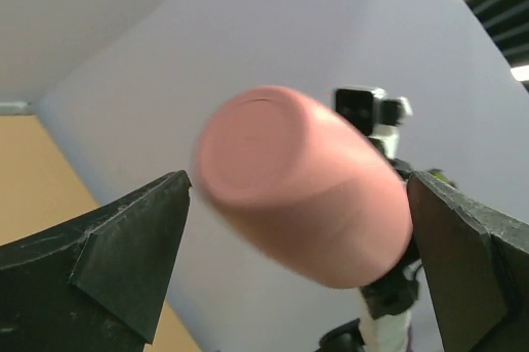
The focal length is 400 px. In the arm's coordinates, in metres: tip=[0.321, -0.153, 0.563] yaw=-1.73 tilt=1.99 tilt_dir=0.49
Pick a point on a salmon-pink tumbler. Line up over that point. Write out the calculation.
Salmon-pink tumbler: pixel (286, 171)
Spot straight below the gripper: (297, 177)
Gap right in the picture ~ -0.005 m
Gap up in the picture ~ -0.007 m
Picture right, in the arm's axes = (cos(yaw), sin(yaw)) = (cos(-1.73), sin(-1.73)) = (-0.159, -0.987)
Picture up, in the arm's axes = (-sin(yaw), cos(yaw)) = (0.987, -0.159)
Move = gap right * picture right + gap up * picture up = -0.005 * (-0.159, -0.987) + (-0.007) * (0.987, -0.159) = (-0.006, 0.006) m
Goal = tip + move = (0.321, -0.153) + (-0.006, 0.006) = (0.315, -0.147) m
Distance to move = sqrt((-0.006)**2 + 0.006**2) = 0.008 m
Lined up to begin with (within 0.02 m)? 0.008 < 0.02, so yes
